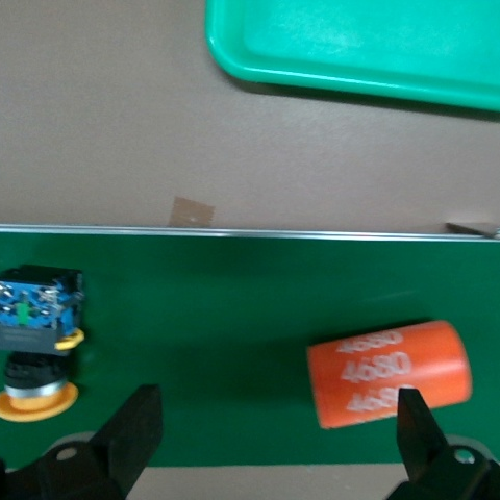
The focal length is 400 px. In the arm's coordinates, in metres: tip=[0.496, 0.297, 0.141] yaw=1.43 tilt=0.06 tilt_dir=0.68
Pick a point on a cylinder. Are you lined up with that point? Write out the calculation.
Cylinder: at (388, 386)
Where the gripper would land: (284, 332)
Error right in the picture ≈ 0.054 m
Error up in the picture ≈ -0.020 m
Picture right, in the arm's axes = (cos(yaw), sin(yaw)) = (cos(1.43), sin(1.43)) = (0.140, 0.990)
Picture up, in the arm's axes = (-sin(yaw), cos(yaw)) = (-0.990, 0.140)
Move = error right × picture right + error up × picture up = 0.054 × (0.140, 0.990) + (-0.020) × (-0.990, 0.140) = (0.027, 0.051) m
Target = tip + move = (0.496, 0.297) + (0.027, 0.051) = (0.523, 0.348) m
Distance to move = √(0.027² + 0.051²) = 0.058 m
Lined up (within 0.02 m)? 0.058 ≥ 0.02, so no
